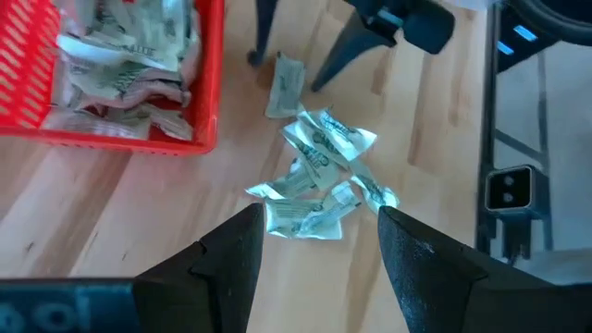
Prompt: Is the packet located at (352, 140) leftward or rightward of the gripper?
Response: right

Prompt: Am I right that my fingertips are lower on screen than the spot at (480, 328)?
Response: no

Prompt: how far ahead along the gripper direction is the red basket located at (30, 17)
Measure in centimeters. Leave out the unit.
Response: 10.1

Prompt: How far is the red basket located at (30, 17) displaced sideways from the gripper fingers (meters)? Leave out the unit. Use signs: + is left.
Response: 0.171

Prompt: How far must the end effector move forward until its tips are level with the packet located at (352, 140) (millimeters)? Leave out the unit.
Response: 142

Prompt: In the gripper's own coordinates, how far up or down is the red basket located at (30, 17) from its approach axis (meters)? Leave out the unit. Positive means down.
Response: -0.080

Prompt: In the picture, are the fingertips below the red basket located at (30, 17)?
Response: yes

